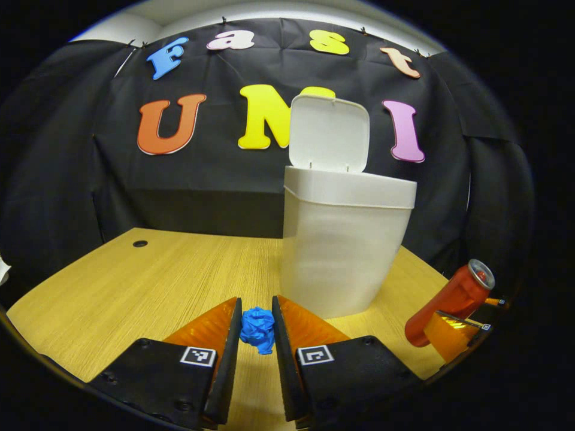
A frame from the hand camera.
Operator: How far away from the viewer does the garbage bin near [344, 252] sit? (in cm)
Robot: About 23.7 centimeters.
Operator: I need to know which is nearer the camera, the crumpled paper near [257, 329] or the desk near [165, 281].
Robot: It's the crumpled paper.
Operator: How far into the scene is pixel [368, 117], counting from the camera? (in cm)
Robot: The camera is 35.3 centimeters from pixel [368, 117].
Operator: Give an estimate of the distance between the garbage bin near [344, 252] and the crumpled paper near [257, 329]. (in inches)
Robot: ~6.5 inches
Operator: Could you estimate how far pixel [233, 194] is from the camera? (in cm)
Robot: It's 58.9 centimeters away.
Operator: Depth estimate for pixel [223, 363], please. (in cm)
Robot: Close to 5.8 centimeters.
